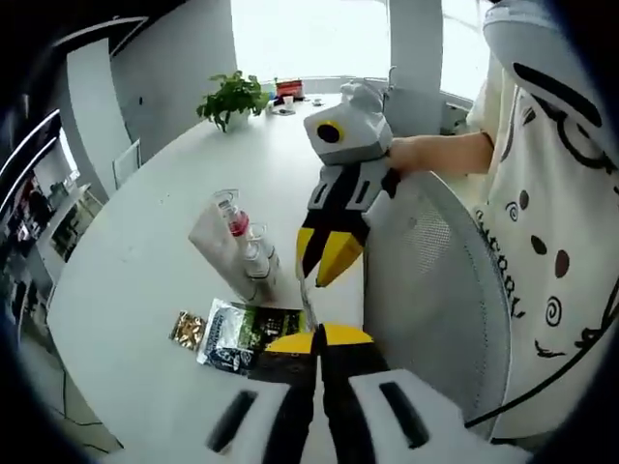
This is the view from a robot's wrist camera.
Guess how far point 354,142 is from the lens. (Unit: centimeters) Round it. 17
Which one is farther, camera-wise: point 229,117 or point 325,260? point 229,117
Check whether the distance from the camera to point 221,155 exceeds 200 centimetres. no
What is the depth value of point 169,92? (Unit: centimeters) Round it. 174
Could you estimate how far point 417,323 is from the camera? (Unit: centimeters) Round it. 23
